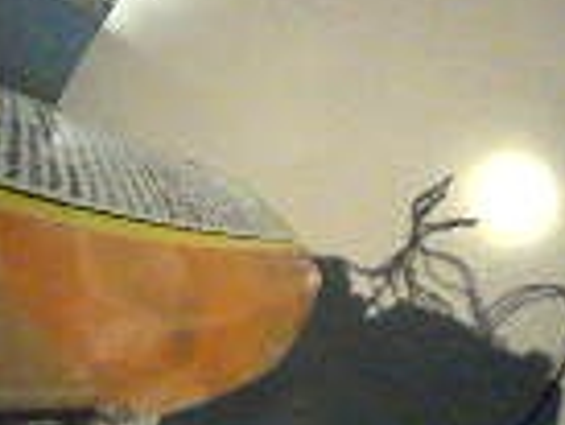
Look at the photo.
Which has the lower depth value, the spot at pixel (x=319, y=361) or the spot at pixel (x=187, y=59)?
the spot at pixel (x=319, y=361)
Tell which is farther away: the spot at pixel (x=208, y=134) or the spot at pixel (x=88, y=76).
the spot at pixel (x=88, y=76)
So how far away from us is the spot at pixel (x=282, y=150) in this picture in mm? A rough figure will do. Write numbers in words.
two hundred forty-six millimetres
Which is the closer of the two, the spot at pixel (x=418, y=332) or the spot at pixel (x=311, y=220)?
the spot at pixel (x=418, y=332)
